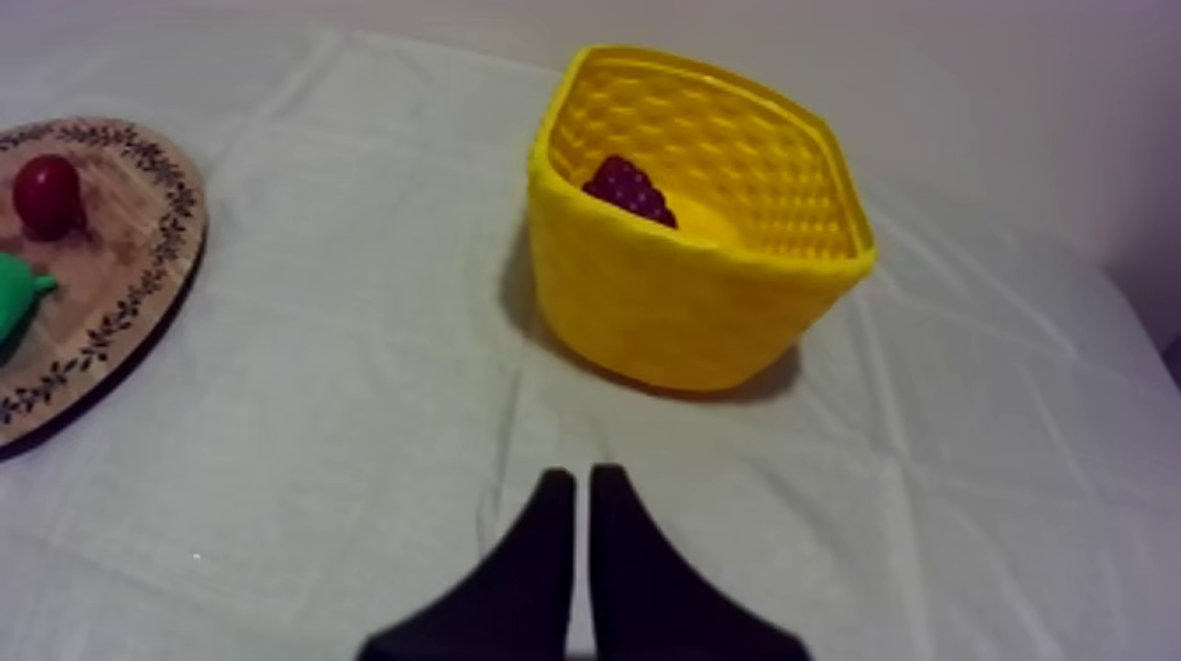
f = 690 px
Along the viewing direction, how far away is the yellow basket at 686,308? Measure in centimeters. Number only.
30.6
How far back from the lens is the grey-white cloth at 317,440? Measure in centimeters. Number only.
28.5
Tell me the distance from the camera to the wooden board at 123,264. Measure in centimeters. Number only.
31.0
